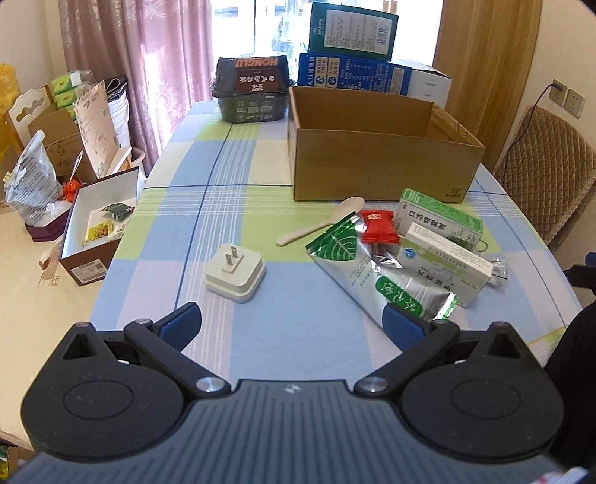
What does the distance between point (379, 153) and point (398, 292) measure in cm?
19.6

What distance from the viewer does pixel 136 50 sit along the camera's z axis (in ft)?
3.15

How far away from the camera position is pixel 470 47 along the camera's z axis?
580 millimetres

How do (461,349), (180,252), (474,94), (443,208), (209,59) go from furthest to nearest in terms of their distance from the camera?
(209,59), (474,94), (180,252), (443,208), (461,349)

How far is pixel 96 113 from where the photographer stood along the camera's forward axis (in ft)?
2.84

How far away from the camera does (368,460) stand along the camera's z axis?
3.7 centimetres

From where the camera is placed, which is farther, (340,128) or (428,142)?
(340,128)

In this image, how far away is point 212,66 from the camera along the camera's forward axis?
1.24 m

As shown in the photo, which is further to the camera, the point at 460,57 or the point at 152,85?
the point at 152,85

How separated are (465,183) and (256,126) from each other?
457 mm

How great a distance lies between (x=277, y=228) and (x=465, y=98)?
2.689 feet

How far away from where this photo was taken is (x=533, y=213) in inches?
27.06

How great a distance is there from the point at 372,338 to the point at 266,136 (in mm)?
456

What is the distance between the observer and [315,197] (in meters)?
0.42

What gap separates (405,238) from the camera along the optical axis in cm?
30.0

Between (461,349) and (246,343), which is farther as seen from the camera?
(246,343)

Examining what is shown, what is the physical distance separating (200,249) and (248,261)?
8.4cm

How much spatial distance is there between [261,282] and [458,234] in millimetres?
238

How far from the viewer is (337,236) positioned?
0.34 m

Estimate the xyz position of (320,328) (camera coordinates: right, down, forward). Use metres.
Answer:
(0.028, 0.095, 0.285)

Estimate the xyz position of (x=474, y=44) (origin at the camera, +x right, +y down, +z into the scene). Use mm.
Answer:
(562, -609, 568)

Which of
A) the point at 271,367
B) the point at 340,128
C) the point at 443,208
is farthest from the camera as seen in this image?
the point at 340,128

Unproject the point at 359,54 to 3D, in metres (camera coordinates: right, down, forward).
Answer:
(0.139, -0.393, 0.490)
